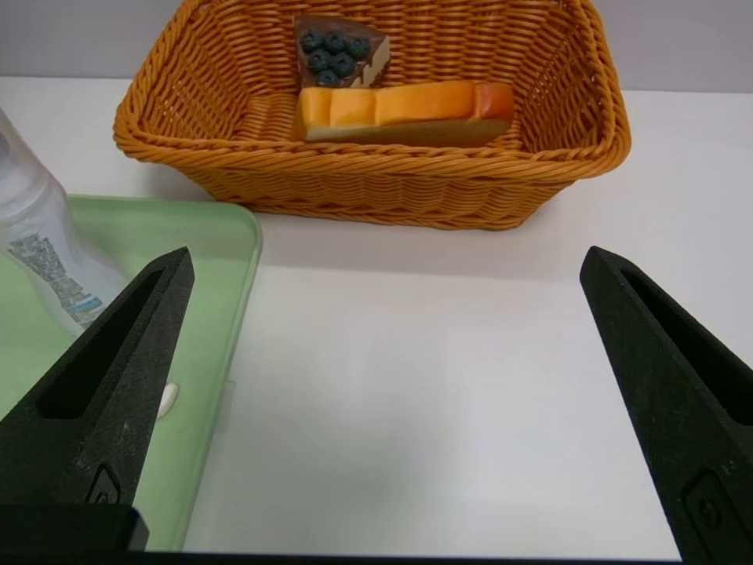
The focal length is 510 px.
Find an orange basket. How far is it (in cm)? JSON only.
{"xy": [206, 111], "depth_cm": 38.2}
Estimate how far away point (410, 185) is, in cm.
30.4
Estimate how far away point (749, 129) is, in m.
0.401
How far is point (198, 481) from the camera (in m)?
0.264
